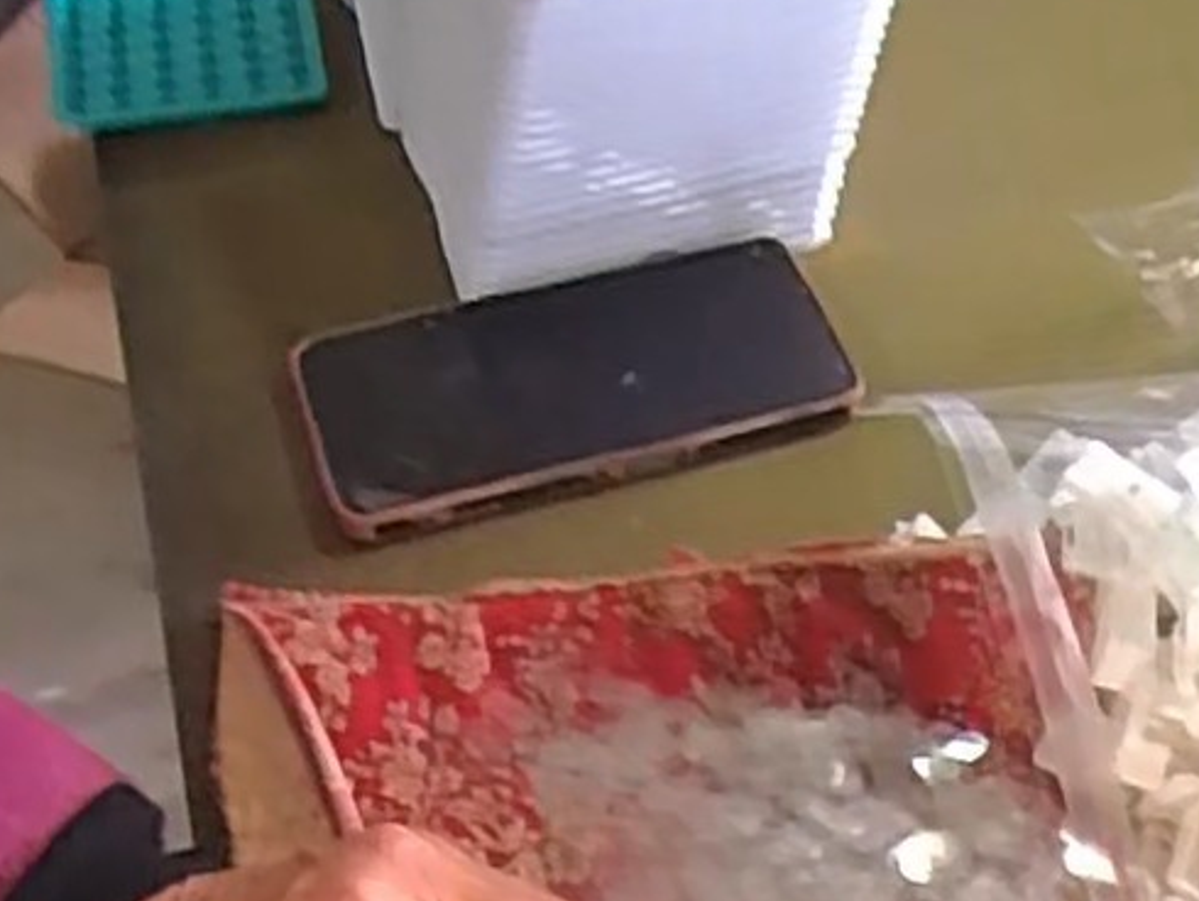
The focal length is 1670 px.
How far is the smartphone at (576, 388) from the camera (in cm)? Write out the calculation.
Edge pixels: (310, 453), (834, 326)
Actual size across the line of sight ~ 16.8 cm
Size in the image = sqrt((834 - 310)**2 + (453 - 326)**2) = 539 px
Depth = focal length * actual size / size in the image = 1670 * 16.8 / 539 = 52.1 cm
